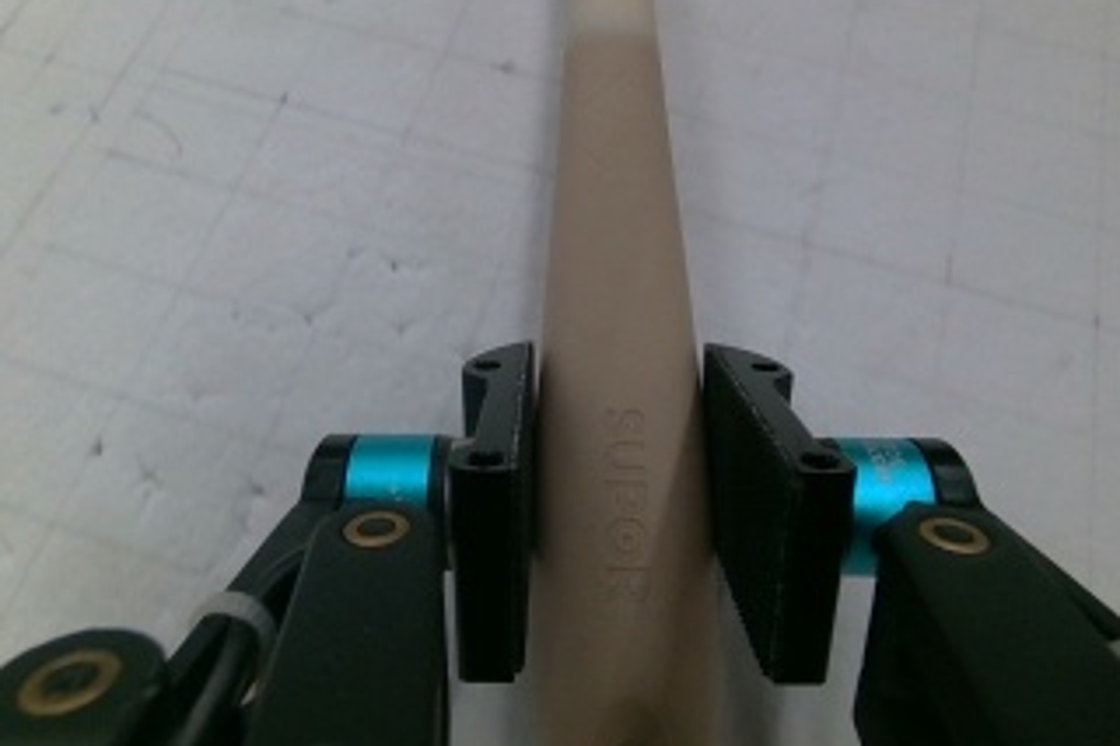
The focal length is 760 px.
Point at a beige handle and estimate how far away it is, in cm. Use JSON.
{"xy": [624, 646], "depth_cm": 7.6}
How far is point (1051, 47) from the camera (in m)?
0.144
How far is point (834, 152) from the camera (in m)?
0.134
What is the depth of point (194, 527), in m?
0.108
